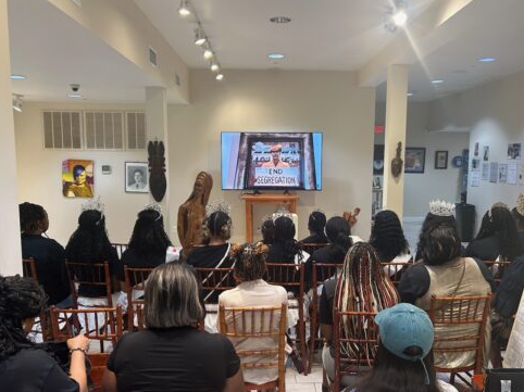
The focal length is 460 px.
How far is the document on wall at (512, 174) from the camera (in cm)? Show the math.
Opposite edges: (512, 161), (512, 184)
True size: about 34.4 cm
Apparent size = 184 - 161 = 23 px
Distance from the camera = focal length * true size / apparent size = 460 * 34.4 / 23 = 688.0 cm
